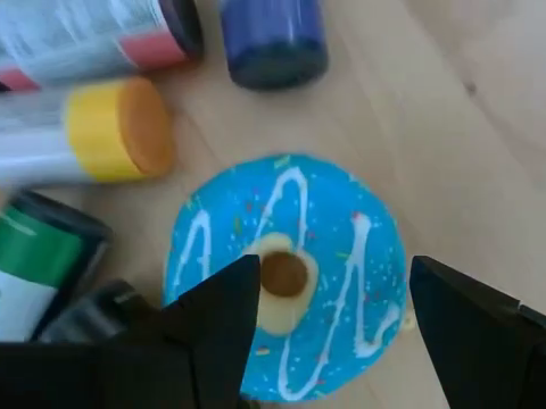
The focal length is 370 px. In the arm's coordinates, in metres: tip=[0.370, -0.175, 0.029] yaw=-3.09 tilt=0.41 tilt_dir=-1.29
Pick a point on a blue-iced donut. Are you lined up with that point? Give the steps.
Blue-iced donut: pixel (287, 278)
Going straight down, the gripper lands at: (334, 270)
Error right in the picture ≈ -0.015 m
Error up in the picture ≈ -0.003 m
Picture right, in the arm's axes = (cos(yaw), sin(yaw)) = (cos(-3.09), sin(-3.09)) = (-0.999, -0.052)
Picture up, in the arm's axes = (-sin(yaw), cos(yaw)) = (0.052, -0.999)
Move = error right × picture right + error up × picture up = -0.015 × (-0.999, -0.052) + (-0.003) × (0.052, -0.999) = (0.015, 0.004) m
New position = tip + move = (0.370, -0.175) + (0.015, 0.004) = (0.385, -0.171) m
Length of the move = √(0.015² + 0.004²) = 0.016 m
Lined up (within 0.02 m)? 0.016 < 0.02, so yes
